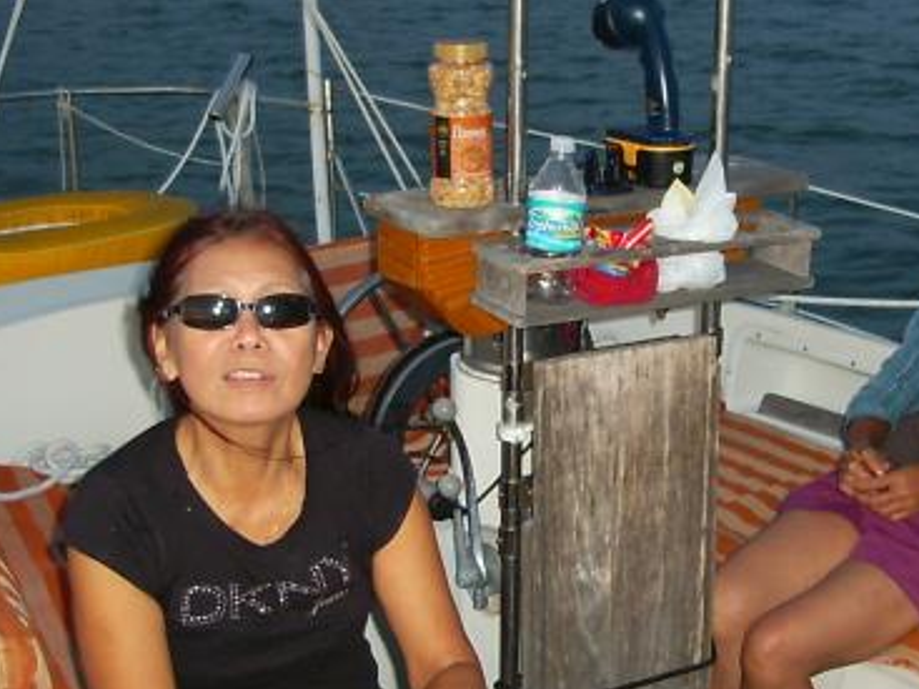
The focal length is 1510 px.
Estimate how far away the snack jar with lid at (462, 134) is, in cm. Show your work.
Opposite edges: (461, 42), (462, 208)
True size: about 26.9 cm
Size in the image = sqrt((462 - 461)^2 + (208 - 42)^2) = 166 px
Distance from the camera = focal length * true size / size in the image = 1510 * 26.9 / 166 = 244.7 cm
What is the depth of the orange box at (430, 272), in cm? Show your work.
Opposite edges: (373, 237), (488, 237)
True size: about 19.0 cm
Size in the image = 488 - 373 = 115 px
Distance from the camera = focal length * true size / size in the image = 1510 * 19.0 / 115 = 249.5 cm
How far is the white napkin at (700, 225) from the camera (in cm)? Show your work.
Opposite edges: (712, 153), (712, 287)
True size: about 21.8 cm
Size in the image = 287 - 153 = 134 px
Distance from the camera = focal length * true size / size in the image = 1510 * 21.8 / 134 = 245.7 cm
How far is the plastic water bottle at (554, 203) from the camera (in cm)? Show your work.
Opposite edges: (561, 135), (551, 257)
True size: about 18.6 cm
Size in the image = sqrt((561 - 551)^2 + (257 - 135)^2) = 122 px
Distance from the camera = focal length * true size / size in the image = 1510 * 18.6 / 122 = 230.2 cm
